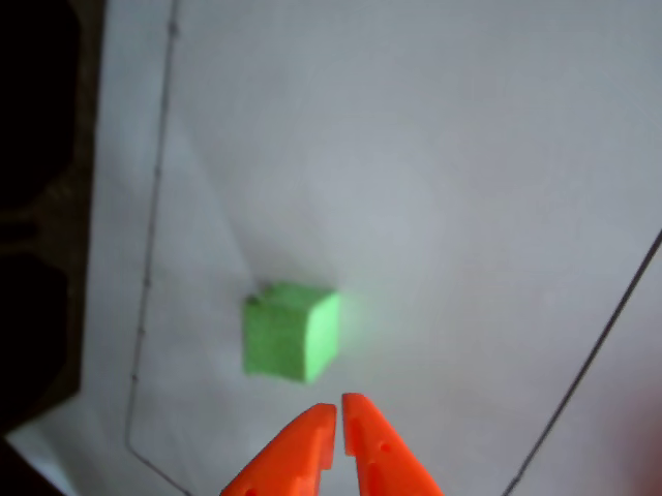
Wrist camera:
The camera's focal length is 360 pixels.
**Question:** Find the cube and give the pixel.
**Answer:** [290, 333]

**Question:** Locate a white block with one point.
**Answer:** white block not found

